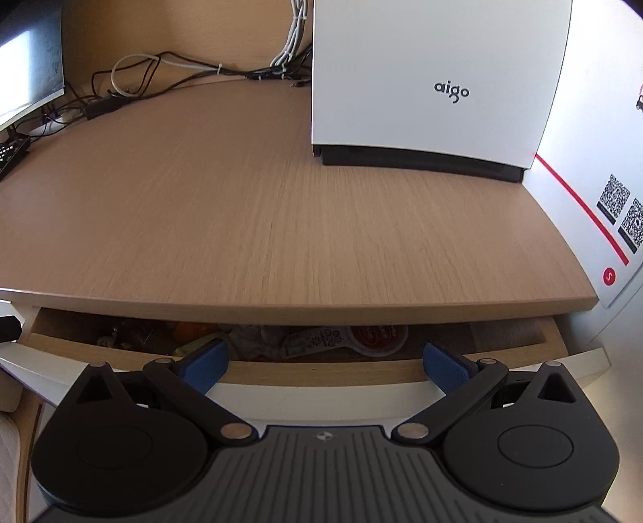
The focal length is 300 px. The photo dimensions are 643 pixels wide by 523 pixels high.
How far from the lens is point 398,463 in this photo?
1.85 inches

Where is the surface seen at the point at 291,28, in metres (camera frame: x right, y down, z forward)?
(-0.058, -0.471, 0.441)

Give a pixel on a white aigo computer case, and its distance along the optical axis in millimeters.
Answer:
(434,81), 179 millimeters

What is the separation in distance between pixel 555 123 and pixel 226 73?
596 millimetres

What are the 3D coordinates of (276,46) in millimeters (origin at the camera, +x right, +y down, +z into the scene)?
(-91, -457, 480)

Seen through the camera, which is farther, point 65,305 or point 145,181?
point 145,181

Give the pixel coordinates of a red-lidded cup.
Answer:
(376, 336)

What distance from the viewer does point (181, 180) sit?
22.3cm

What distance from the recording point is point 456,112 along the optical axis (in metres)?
0.196

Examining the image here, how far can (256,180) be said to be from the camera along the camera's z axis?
0.220 m

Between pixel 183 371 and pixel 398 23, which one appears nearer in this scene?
pixel 183 371

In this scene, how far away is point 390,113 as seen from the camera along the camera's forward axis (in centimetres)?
20.0

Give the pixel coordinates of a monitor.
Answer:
[28,73]

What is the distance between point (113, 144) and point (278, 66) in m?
0.359

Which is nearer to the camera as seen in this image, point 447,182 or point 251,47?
point 447,182

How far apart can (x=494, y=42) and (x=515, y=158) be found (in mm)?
110

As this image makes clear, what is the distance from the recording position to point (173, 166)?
0.243 meters

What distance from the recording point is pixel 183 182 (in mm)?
222

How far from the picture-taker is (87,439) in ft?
0.139

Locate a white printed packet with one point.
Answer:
(314, 342)

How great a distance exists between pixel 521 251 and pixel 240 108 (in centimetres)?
38.6
